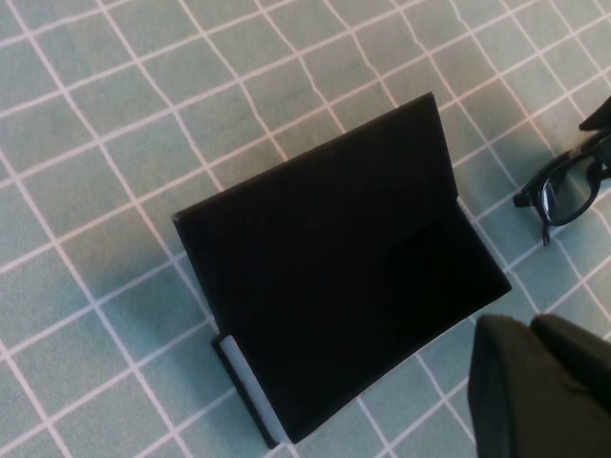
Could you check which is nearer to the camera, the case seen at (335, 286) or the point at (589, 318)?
The case seen at (335, 286).

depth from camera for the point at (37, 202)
~314 millimeters.

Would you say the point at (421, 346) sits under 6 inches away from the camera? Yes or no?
No.

